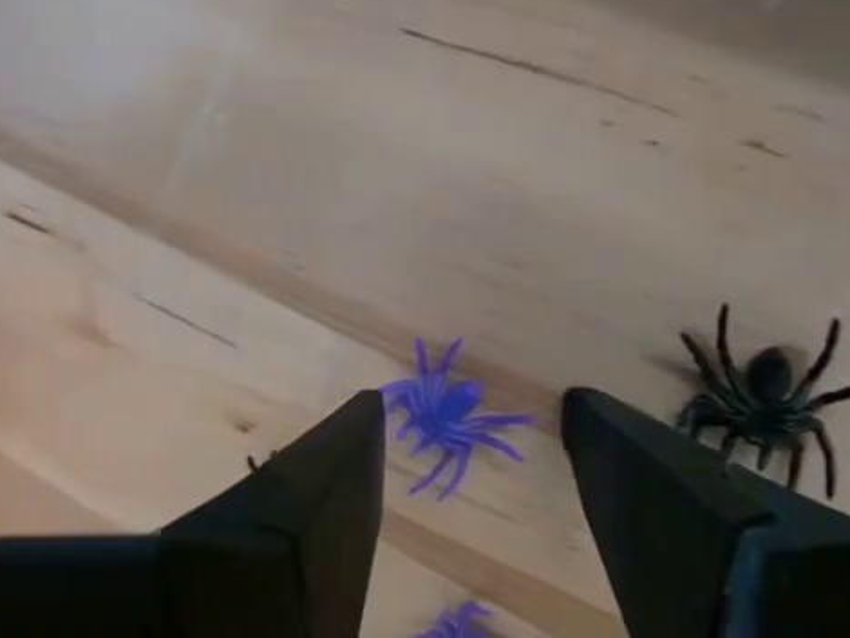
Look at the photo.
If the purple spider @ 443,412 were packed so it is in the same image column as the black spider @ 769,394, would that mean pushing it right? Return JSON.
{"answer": "yes"}

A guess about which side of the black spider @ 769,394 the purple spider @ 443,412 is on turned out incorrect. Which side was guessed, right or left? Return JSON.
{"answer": "right"}

